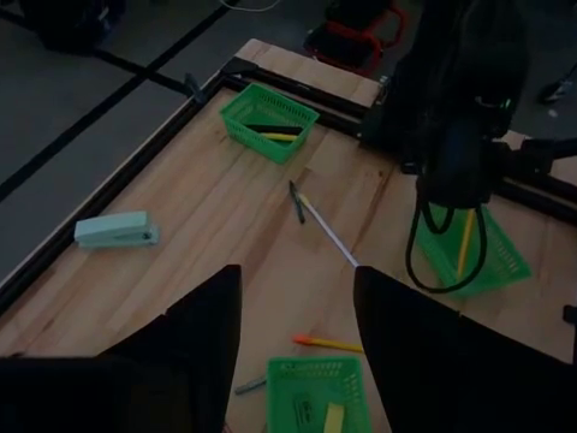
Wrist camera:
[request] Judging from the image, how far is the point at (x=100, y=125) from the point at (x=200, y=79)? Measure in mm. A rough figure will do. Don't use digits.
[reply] Five hundred ninety-five millimetres.
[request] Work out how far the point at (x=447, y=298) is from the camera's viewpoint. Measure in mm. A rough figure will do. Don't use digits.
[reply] Five hundred ninety-one millimetres.
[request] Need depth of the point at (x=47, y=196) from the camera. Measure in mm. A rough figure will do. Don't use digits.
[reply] One thousand six hundred twenty-two millimetres.
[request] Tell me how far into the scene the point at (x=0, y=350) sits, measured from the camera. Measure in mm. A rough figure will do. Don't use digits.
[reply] Four hundred eighty-nine millimetres.
